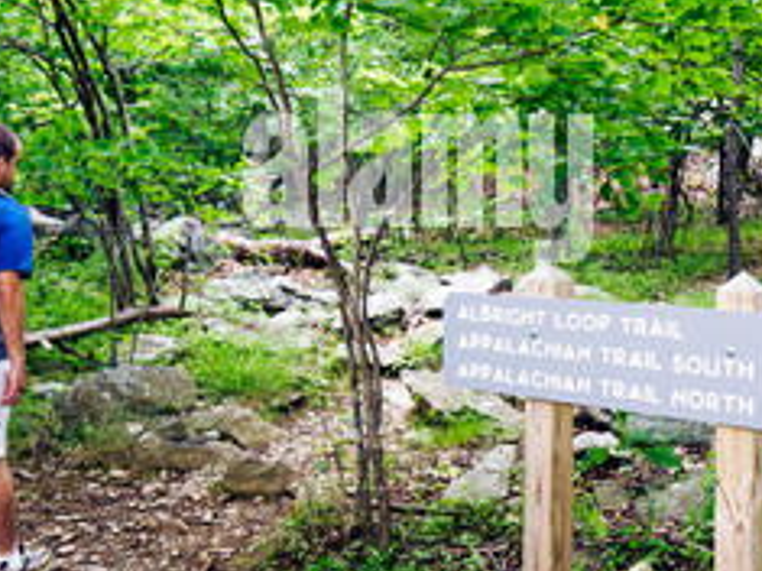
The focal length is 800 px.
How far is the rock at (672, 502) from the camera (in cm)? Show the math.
Edges: (636, 511), (708, 479)
True size ≈ 39.9 cm
Size in pixels = √((708 − 636)² + (511 − 479)²) = 79 px
Depth = focal length × true size / size in pixels = 800 × 39.9 / 79 = 404.1 cm
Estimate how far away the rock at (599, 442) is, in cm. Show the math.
Edges: (572, 442), (619, 442)
True size ≈ 28.6 cm
Size in pixels = 619 − 572 = 47 px
Depth = focal length × true size / size in pixels = 800 × 28.6 / 47 = 486.8 cm
